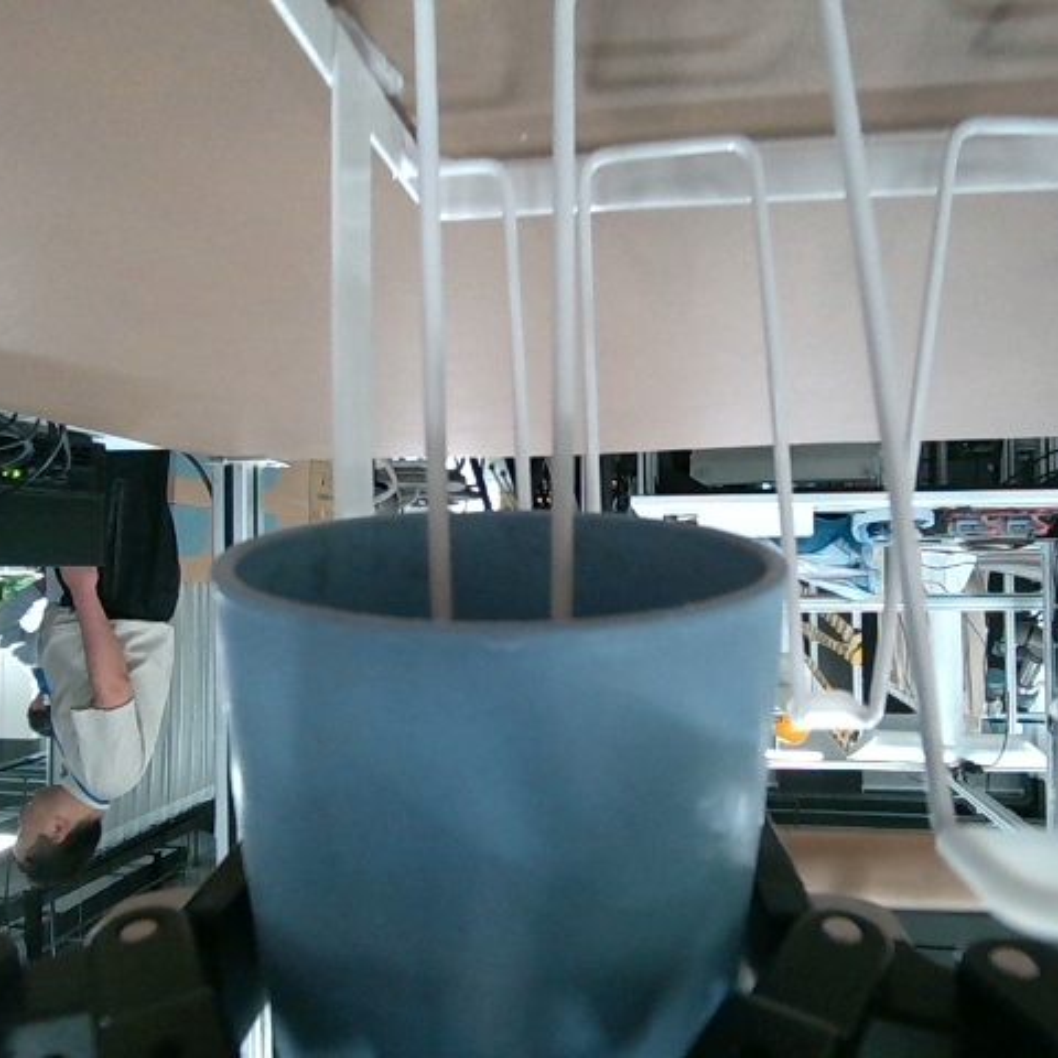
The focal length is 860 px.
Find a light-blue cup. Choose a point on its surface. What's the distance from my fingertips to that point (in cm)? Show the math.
Where the fingertips would meet: at (517, 861), depth ≈ 16.4 cm
Light-blue cup: at (503, 805), depth ≈ 8.2 cm
Ahead = object depth − fingertip depth = 8.2 − 16.4 = -8.2 cm
Right of the fingertips ≈ 0.4 cm
Down from the fingertips ≈ -3.7 cm
Straight-line distance = √(ahead² + right² + down²) = √((-8.2)² + 0.4² + (-3.7)²) = 9.0 cm
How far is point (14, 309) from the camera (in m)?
0.372
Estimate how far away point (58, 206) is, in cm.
26.8
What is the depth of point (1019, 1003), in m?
0.094
